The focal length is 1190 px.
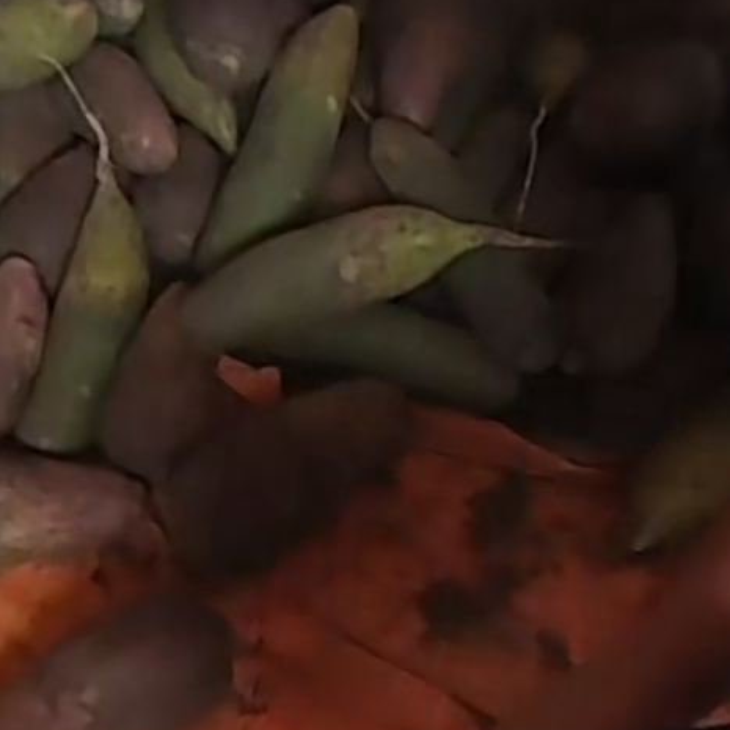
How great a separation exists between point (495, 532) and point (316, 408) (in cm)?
14.2

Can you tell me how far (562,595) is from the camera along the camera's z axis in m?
0.732

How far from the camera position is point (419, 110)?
32.02 inches

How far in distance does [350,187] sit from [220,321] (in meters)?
0.156

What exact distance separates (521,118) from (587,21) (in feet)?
0.335

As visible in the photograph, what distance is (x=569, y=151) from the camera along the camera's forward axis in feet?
2.725

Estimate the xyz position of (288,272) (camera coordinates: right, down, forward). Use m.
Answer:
(-0.046, -0.055, 0.725)

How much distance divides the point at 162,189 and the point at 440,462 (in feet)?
0.864

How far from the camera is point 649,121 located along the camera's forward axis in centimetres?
82.4

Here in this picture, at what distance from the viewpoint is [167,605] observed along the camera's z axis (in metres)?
0.652

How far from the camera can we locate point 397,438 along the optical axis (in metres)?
0.787

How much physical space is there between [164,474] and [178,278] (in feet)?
0.508

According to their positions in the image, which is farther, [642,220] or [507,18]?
[507,18]

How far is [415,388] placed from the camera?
78.0 centimetres

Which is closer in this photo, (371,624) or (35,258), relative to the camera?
(371,624)

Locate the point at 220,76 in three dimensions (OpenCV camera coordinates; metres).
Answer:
(-0.094, -0.189, 0.798)

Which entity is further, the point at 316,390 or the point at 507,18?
the point at 507,18

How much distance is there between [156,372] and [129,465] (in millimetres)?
63

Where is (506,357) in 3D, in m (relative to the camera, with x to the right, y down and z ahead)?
(0.092, -0.005, 0.770)

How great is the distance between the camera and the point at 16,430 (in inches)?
30.06

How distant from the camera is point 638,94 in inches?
32.02
